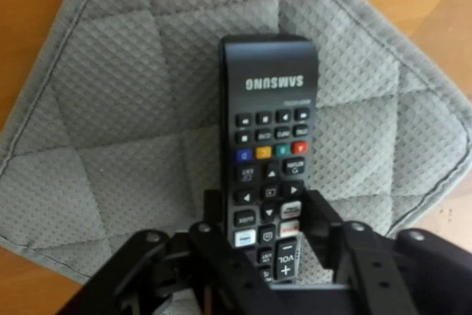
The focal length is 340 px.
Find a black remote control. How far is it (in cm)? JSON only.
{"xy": [268, 62], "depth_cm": 13.8}
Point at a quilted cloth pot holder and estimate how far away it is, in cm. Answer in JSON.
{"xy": [100, 170], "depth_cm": 17.8}
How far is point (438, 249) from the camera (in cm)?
11.0
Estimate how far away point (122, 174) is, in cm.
17.9
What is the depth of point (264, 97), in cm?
14.2
